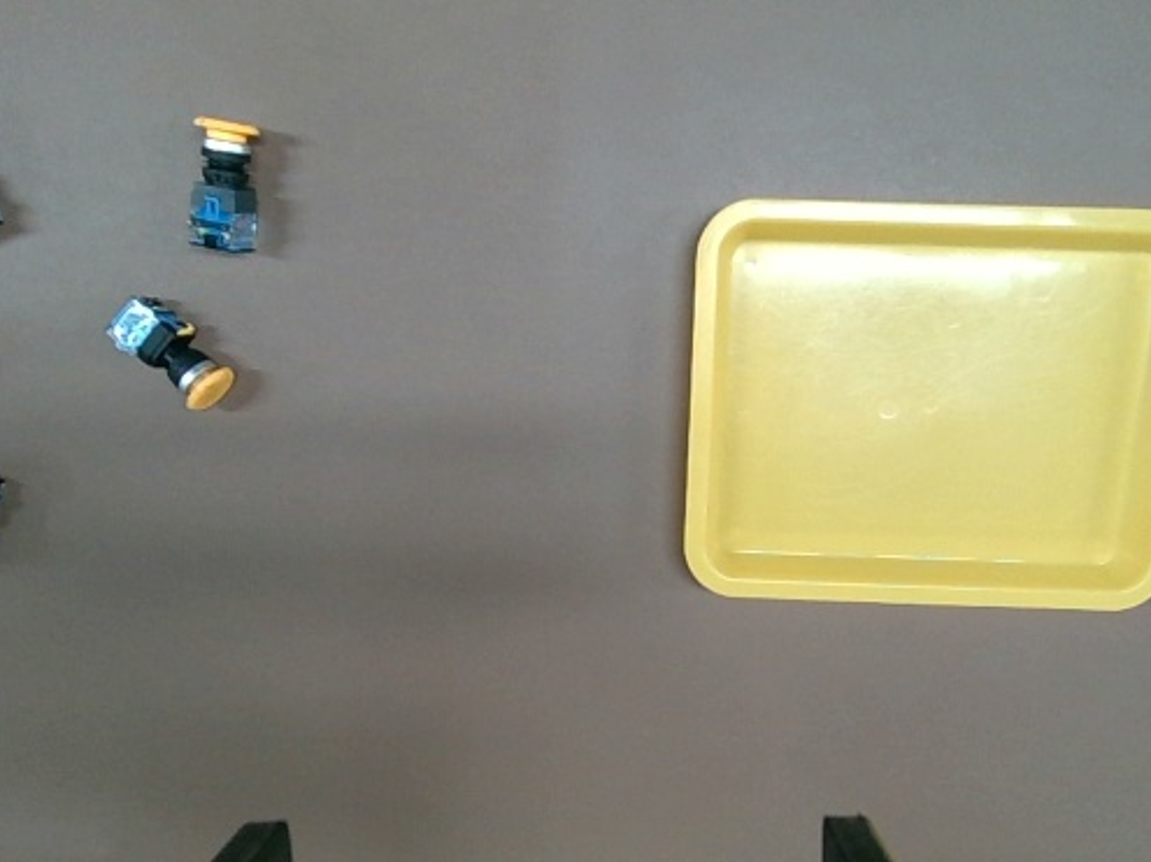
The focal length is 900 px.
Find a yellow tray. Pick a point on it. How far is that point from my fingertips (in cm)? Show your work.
Where the fingertips would meet: pixel (560, 835), depth ≈ 16.4 cm
Yellow tray: pixel (926, 412), depth ≈ 61.7 cm
Ahead = object depth − fingertip depth = 61.7 − 16.4 = 45.3 cm
Right of the fingertips ≈ 22.2 cm
Down from the fingertips ≈ -12.6 cm
Straight-line distance = √(ahead² + right² + down²) = √(45.3² + 22.2² + (-12.6)²) = 52.0 cm
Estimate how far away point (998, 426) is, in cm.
61.7
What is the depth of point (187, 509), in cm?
65.7
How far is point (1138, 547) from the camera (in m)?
0.620
